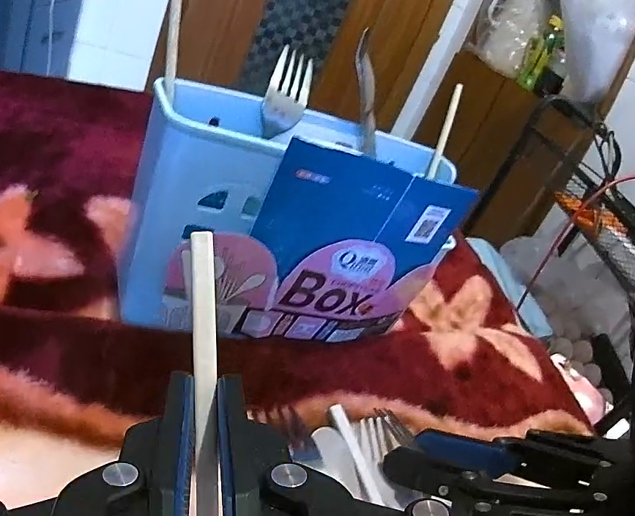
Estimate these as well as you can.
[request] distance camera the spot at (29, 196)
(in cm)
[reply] 24.4 cm
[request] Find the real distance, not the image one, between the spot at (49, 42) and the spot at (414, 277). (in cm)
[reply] 132.1 cm
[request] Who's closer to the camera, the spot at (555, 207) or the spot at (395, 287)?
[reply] the spot at (395, 287)
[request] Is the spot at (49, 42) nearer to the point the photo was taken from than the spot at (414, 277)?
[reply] no
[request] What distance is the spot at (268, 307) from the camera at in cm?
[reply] 23.0 cm
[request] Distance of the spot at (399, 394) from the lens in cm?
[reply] 26.4 cm
